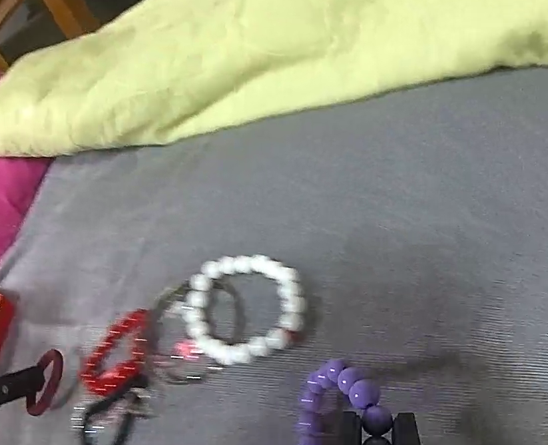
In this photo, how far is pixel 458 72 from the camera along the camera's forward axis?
0.281 meters

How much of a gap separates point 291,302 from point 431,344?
6.9 cm

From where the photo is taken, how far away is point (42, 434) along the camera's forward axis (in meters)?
0.240

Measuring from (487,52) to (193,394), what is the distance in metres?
0.302

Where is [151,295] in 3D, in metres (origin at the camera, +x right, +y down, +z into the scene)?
(-0.084, 0.045, 0.266)

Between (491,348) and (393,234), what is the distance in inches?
3.16

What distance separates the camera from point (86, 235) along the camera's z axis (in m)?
0.387

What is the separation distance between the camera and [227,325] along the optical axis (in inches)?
8.37

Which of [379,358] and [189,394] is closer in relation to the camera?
[379,358]

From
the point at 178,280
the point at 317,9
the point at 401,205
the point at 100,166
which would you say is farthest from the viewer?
the point at 100,166

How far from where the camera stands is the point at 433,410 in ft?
0.439

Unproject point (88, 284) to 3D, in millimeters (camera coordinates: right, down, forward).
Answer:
(-162, 43, 327)

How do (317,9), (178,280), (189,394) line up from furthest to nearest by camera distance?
(317,9) → (178,280) → (189,394)

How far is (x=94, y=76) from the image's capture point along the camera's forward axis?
435 millimetres

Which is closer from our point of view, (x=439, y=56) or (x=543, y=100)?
(x=543, y=100)

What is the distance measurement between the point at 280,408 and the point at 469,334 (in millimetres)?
88

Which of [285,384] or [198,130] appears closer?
[285,384]

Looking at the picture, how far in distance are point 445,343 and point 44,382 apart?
0.279m

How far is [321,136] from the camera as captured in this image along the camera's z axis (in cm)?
30.1

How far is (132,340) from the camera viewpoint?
24.8 cm

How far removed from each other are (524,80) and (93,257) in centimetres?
38.3

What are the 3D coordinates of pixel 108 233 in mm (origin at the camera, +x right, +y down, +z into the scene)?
(-156, 3, 365)

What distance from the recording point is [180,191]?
0.344 meters
